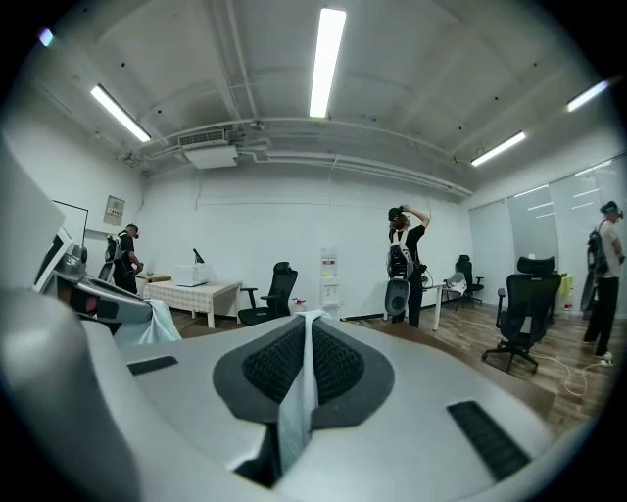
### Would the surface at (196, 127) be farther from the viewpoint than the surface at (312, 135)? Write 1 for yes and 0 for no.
0

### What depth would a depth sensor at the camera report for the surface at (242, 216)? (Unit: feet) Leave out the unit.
8.1

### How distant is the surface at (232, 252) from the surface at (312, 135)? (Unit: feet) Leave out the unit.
7.8

